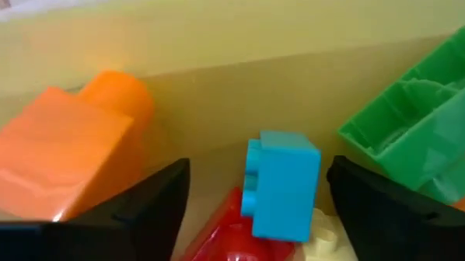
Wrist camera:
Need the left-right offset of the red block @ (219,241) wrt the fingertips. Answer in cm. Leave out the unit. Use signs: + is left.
1.6
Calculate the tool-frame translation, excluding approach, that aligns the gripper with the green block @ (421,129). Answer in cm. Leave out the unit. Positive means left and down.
(-4.8, -2.7)
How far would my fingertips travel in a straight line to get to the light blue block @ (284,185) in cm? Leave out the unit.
3.0
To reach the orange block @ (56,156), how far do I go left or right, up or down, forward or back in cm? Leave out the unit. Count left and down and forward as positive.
(6.4, -2.0, -3.0)
